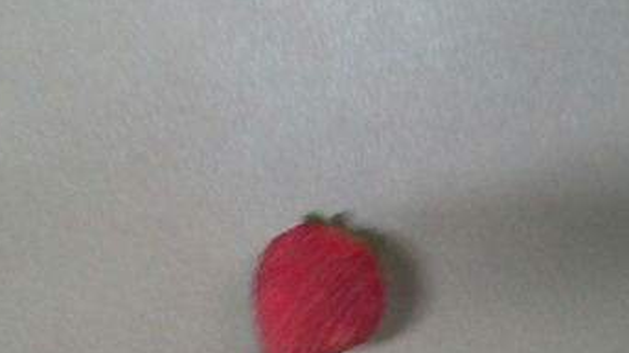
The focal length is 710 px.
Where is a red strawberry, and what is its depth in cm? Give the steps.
Position in the image: (317, 282)
Opposite edges: (254, 303), (382, 277)
Apparent span = sqrt((382 - 254)**2 + (303 - 277)**2) = 131 px
True span ~ 3.2 cm
Distance from the camera = focal length * true span / apparent span = 710 * 3.2 / 131 = 17.3 cm
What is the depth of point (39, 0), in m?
0.204
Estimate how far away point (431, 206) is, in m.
0.173
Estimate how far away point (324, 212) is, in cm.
18.2
